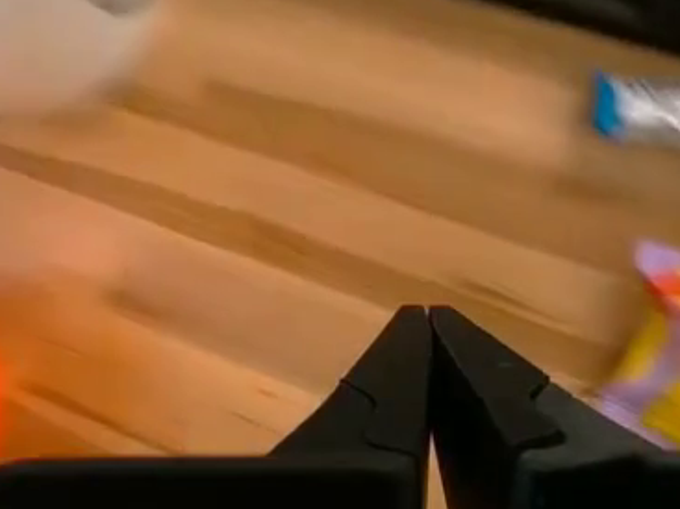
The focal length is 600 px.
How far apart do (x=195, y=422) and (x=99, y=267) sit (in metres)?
0.082

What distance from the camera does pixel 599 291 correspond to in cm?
23.8

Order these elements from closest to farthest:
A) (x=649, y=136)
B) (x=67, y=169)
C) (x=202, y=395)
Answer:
1. (x=649, y=136)
2. (x=202, y=395)
3. (x=67, y=169)

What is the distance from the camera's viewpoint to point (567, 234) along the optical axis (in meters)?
0.242

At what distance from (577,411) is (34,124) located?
29.2 cm

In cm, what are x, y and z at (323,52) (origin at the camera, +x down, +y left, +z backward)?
(-9.1, 0.7, -26.8)

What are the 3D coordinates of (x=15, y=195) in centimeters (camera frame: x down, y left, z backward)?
(-2.8, 15.0, -28.7)

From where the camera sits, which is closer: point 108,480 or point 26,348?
point 108,480

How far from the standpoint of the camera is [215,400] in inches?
10.31

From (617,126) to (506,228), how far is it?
0.194 ft

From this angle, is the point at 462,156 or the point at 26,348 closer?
the point at 462,156

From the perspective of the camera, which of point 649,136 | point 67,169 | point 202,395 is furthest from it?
point 67,169

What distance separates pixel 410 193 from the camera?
10.05 inches

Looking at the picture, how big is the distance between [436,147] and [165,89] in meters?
0.128

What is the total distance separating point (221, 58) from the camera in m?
0.276

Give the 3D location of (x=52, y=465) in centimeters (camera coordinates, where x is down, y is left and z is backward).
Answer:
(1.2, 1.7, -3.6)

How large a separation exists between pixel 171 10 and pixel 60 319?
0.151 m

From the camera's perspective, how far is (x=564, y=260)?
0.242m

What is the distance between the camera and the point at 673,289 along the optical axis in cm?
21.9

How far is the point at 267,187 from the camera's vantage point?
0.266 m

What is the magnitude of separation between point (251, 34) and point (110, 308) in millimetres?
139

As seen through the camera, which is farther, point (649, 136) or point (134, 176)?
point (134, 176)

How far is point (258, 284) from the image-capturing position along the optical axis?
0.263m
